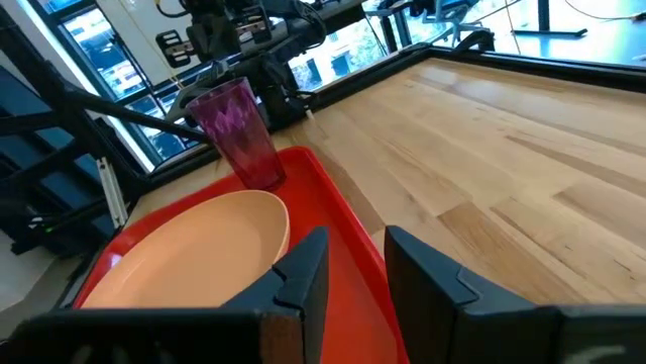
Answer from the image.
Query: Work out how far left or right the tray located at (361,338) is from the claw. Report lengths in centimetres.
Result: 1.5 to the right
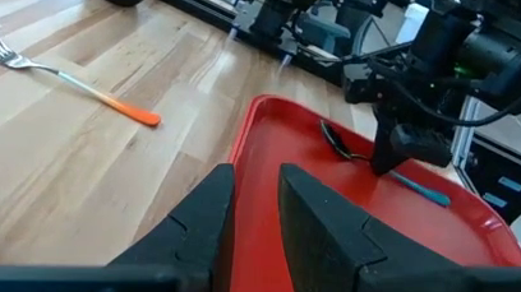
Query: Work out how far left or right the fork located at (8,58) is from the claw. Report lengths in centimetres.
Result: 22.3 to the left
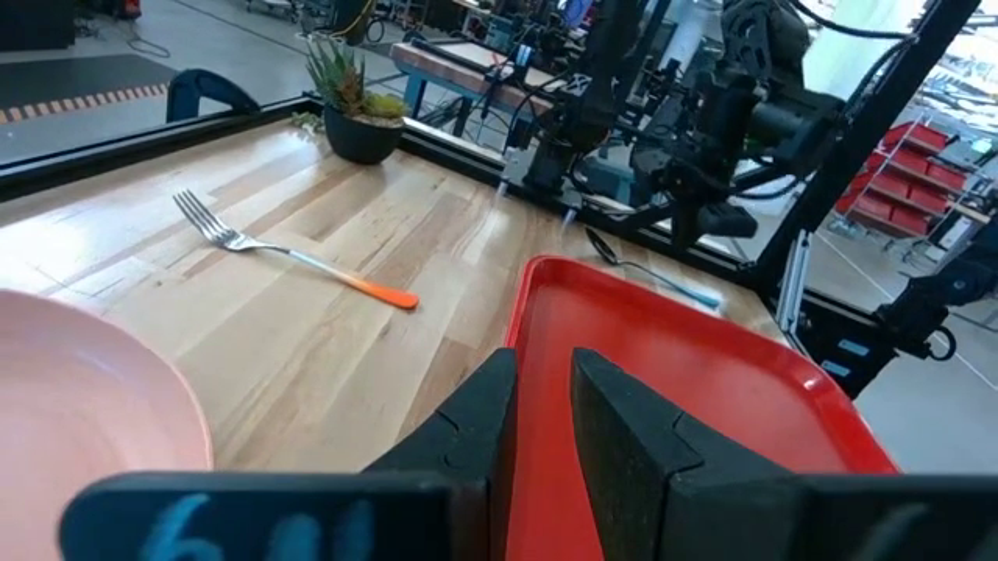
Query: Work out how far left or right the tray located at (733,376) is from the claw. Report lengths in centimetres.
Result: 21.5 to the right
